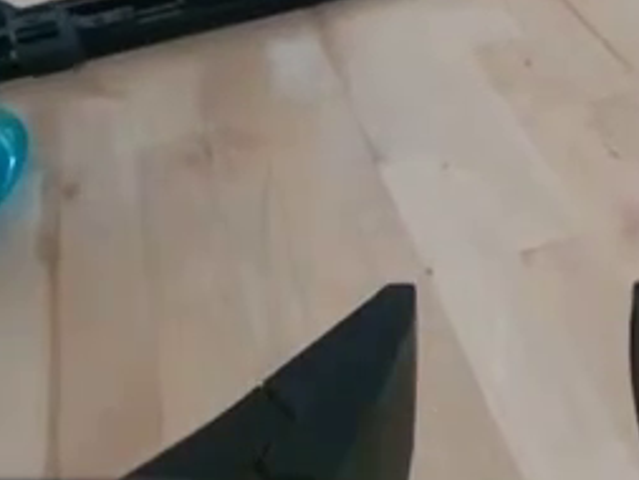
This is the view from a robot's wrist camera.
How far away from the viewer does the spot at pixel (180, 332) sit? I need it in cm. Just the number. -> 42.6
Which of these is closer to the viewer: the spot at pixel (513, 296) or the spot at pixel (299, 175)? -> spot at pixel (513, 296)
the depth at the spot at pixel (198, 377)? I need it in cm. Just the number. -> 40.5
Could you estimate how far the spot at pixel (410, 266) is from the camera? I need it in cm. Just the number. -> 42.9
